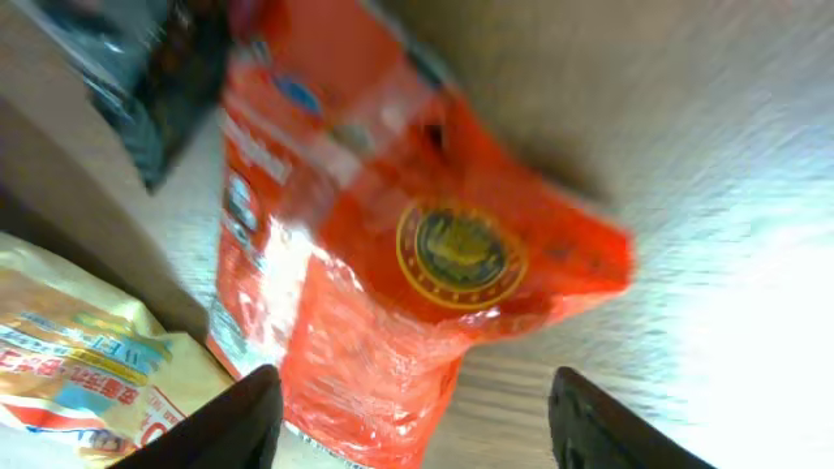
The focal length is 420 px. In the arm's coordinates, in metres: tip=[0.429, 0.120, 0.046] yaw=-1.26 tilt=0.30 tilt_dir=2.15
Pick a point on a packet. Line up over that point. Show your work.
Packet: pixel (106, 378)
Where the gripper would land: (434, 331)
Error right in the image ≈ -0.148 m
Error up in the image ≈ -0.068 m
Image right, in the arm's axes = (cos(yaw), sin(yaw)) = (cos(-1.26), sin(-1.26)) = (0.306, -0.952)
Image up, in the arm's axes = (-sin(yaw), cos(yaw)) = (0.952, 0.306)
Move = error right × image right + error up × image up = -0.148 × (0.306, -0.952) + (-0.068) × (0.952, 0.306) = (-0.110, 0.120) m
New position = tip + move = (0.429, 0.120) + (-0.110, 0.120) = (0.319, 0.240) m
Distance to move = √((-0.110)² + 0.120²) = 0.163 m
Lined up before the move (within 0.02 m)? 0.163 ≥ 0.02, so no
